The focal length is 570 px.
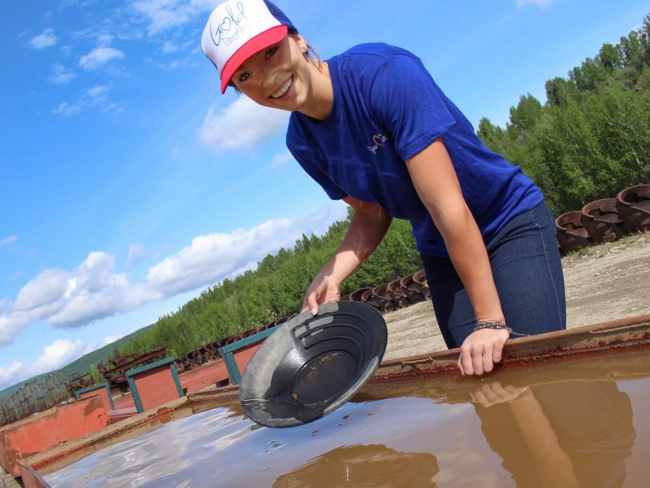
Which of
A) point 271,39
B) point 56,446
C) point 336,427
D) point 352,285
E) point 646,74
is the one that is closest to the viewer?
point 271,39

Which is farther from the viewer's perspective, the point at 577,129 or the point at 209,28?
the point at 577,129

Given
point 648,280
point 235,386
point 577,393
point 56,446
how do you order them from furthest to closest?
1. point 648,280
2. point 56,446
3. point 235,386
4. point 577,393

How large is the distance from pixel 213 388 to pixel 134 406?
133 inches

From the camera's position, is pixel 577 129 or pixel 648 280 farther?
pixel 577 129

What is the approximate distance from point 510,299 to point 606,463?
2.62 feet

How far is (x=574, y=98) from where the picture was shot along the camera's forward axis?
56241 millimetres

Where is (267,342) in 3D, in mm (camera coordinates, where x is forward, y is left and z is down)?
(2096, 213, 364)

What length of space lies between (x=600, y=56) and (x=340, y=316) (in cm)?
8549

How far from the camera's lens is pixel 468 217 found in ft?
4.92

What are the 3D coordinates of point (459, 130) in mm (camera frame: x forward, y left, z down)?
(1596, -376, -316)

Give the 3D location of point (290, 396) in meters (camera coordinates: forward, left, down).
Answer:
(2.02, 0.12, 0.54)

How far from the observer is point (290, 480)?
4.94 feet

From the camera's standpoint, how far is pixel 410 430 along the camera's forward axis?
155 centimetres

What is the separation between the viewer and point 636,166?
24299 millimetres

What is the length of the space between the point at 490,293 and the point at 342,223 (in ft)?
237

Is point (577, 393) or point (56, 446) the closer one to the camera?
point (577, 393)

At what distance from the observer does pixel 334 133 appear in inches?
68.8

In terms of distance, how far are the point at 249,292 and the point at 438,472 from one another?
46735mm

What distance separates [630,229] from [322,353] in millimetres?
12286

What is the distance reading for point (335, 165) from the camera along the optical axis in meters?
1.87

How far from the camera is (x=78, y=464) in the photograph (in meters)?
3.93

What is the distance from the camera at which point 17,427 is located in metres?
6.39
